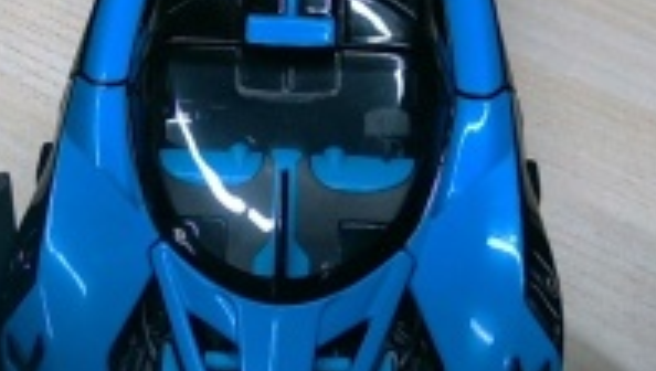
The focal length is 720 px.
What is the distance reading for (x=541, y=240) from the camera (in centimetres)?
9.2

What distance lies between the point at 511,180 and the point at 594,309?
32 mm

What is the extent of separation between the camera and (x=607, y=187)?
0.125 m

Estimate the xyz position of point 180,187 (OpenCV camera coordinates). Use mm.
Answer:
(-19, 0, 92)

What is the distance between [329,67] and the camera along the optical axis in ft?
0.310

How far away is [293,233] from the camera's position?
90 millimetres

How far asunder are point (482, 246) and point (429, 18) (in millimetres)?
33

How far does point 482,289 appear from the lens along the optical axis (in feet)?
0.289

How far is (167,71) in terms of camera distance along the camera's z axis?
9.5 cm

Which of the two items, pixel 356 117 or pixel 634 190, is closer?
pixel 356 117

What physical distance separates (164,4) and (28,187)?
4.2cm

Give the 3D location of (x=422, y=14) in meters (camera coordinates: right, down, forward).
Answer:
(0.013, -0.024, 0.101)

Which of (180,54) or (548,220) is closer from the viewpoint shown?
(180,54)

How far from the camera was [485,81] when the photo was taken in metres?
0.104

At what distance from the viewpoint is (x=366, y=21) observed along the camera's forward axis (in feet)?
0.318

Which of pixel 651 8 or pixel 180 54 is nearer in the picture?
pixel 180 54

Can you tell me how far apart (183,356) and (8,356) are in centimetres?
2.0

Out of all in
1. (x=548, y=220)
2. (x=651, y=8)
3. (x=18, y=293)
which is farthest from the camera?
(x=651, y=8)

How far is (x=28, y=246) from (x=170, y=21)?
3.5cm

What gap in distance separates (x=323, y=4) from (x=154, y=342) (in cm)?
4.9

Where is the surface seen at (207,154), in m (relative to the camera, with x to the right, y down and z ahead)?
(-0.016, -0.004, 0.093)

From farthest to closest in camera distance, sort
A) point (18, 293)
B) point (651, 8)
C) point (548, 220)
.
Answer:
1. point (651, 8)
2. point (548, 220)
3. point (18, 293)

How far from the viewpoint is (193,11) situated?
0.097m
